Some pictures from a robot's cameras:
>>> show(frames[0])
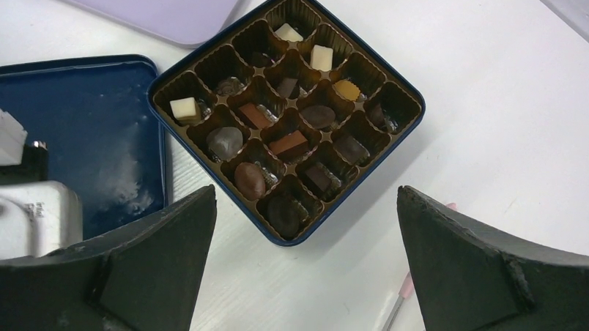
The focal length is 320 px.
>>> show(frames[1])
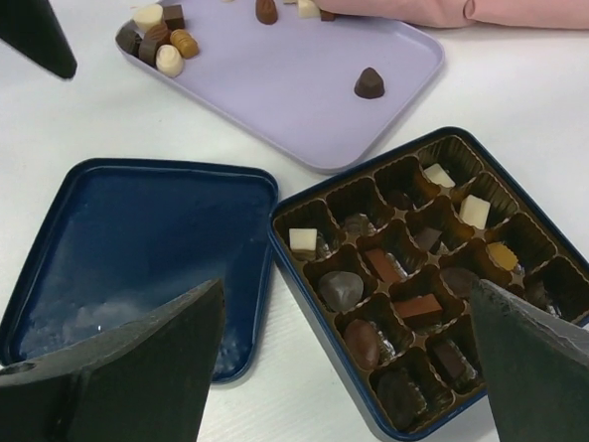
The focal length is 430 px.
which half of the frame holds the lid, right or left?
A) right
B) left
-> B
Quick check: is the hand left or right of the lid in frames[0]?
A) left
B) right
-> B
